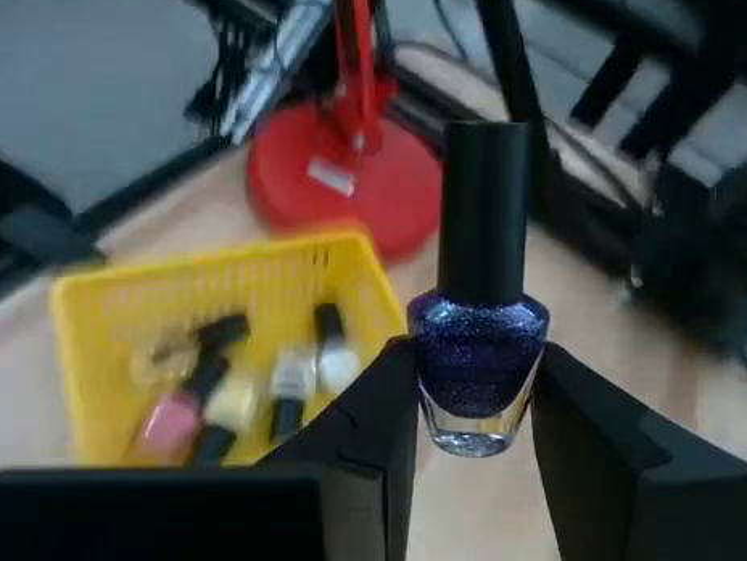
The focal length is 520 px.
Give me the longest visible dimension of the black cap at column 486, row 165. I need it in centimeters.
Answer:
3 cm
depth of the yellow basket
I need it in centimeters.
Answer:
25 cm
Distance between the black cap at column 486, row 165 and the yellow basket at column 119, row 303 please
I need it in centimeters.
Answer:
22 cm
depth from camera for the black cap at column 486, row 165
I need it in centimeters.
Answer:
9 cm
